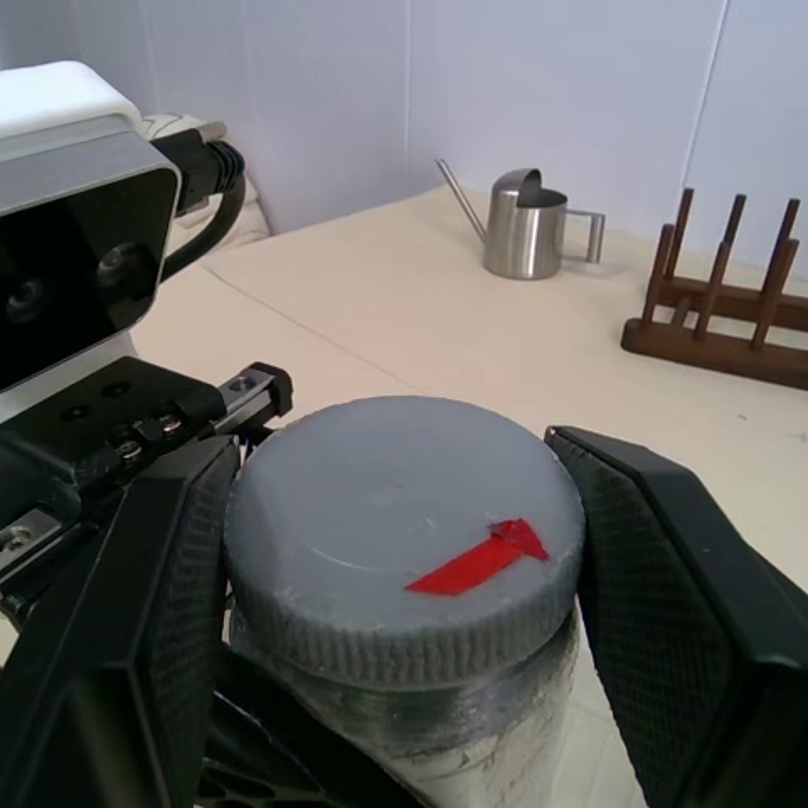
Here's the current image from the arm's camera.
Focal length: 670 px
What is the depth value of the lid (centimeters)?

About 8cm.

How wide is the lid, so I know how far to open the claw (centimeters)?

About 4cm.

